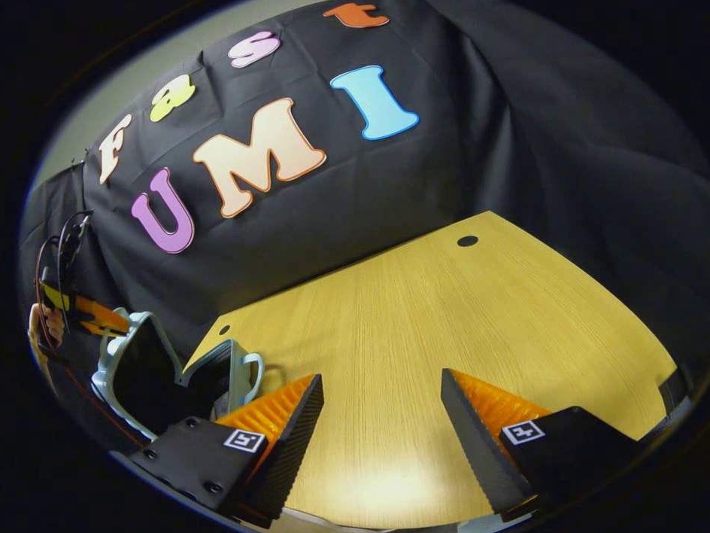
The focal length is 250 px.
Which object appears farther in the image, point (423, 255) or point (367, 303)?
point (423, 255)

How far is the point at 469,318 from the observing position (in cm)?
38.9

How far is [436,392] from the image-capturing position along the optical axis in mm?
289

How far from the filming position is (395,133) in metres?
0.63

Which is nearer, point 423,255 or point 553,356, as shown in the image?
point 553,356

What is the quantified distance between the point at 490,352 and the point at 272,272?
724 millimetres

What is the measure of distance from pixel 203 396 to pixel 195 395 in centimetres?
2.6

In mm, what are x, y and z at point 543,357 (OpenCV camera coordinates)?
(264, 145, 242)

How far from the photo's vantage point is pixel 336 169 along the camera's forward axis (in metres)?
0.67

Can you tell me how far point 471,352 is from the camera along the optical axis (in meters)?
0.32

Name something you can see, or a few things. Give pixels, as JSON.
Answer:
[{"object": "suitcase", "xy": [144, 366]}]

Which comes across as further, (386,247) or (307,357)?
(386,247)

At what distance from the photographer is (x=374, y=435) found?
26.5 centimetres

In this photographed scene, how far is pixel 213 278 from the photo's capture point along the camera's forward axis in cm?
82.0

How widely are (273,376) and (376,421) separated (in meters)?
0.29

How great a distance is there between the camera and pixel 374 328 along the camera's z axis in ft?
1.60

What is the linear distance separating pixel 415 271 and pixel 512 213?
20.47 inches

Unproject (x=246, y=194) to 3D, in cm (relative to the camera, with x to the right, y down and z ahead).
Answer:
(-35.3, -26.2, 69.1)
